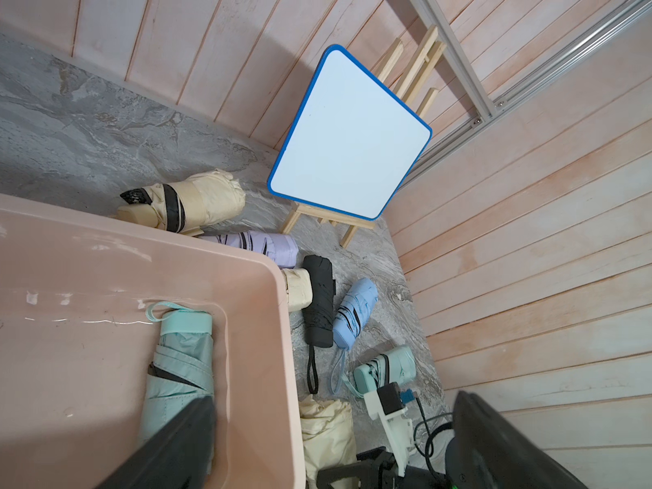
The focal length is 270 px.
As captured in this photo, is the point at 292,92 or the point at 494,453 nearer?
the point at 494,453

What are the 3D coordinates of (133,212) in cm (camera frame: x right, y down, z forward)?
(-21.5, -3.4, 31.6)

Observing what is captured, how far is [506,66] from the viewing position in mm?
611

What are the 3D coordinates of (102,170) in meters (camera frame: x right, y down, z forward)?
(-0.281, -0.087, 0.357)

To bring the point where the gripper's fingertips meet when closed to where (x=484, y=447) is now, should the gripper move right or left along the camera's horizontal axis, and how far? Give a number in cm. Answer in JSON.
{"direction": "right", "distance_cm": 4.1}

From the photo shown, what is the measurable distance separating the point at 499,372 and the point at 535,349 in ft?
0.318

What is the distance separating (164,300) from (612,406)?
2.615 feet

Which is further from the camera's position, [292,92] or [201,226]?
[292,92]

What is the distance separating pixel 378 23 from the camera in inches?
18.95

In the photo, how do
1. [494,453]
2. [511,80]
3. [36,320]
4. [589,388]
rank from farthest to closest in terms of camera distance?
1. [511,80]
2. [589,388]
3. [36,320]
4. [494,453]

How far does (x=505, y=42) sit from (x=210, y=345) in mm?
748

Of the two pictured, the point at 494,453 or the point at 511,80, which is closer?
the point at 494,453

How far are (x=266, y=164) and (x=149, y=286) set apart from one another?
35.7 centimetres

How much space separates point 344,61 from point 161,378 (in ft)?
1.314

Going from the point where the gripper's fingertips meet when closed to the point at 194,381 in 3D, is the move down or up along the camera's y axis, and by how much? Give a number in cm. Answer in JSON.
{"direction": "down", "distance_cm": 8.0}

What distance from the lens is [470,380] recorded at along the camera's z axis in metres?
0.684

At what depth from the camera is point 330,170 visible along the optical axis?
0.454 m

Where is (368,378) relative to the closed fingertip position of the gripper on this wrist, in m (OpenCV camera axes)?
(0.072, 0.168, 0.379)

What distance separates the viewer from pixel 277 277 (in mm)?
283

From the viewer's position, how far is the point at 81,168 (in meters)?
0.342

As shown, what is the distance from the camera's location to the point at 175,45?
0.434m

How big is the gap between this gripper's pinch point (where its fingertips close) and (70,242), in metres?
0.233

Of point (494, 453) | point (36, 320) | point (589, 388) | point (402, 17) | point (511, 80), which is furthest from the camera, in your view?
point (511, 80)

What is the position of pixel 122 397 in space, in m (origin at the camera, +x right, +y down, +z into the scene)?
(-0.201, 0.142, 0.274)

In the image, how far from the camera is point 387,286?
2.257ft

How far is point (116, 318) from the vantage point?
0.979ft

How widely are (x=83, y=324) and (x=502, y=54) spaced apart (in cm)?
82.8
